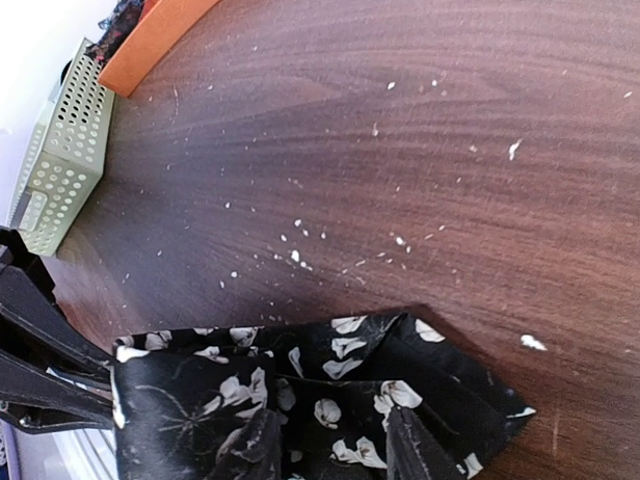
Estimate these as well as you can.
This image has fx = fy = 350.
**Question:** Out of the surface at [530, 430] and the surface at [65, 115], which is closer in?
**Answer:** surface at [530, 430]

**Question:** If I drew a straight line from the surface at [65, 115] to the surface at [530, 430], how long would it be? Measure in cm. Leave out the unit.
**Answer:** 47.4

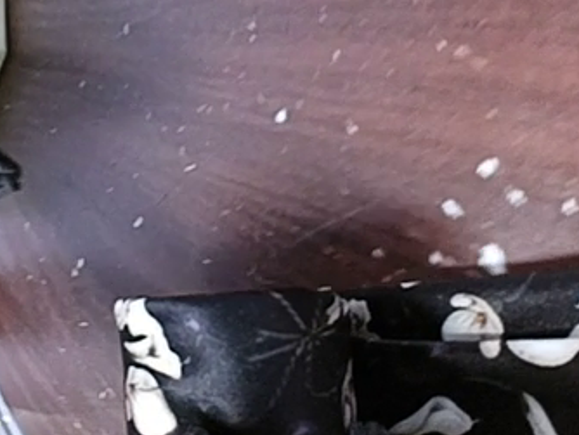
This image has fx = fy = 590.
**Question:** Out of the surface at [297, 0] and the surface at [299, 295], which is closer in?
**Answer:** surface at [299, 295]

**Question:** If I drew a straight line from the surface at [396, 158] to the surface at [307, 340], how long would it be? Measure in cm. Leave out the unit.
**Answer:** 4.0

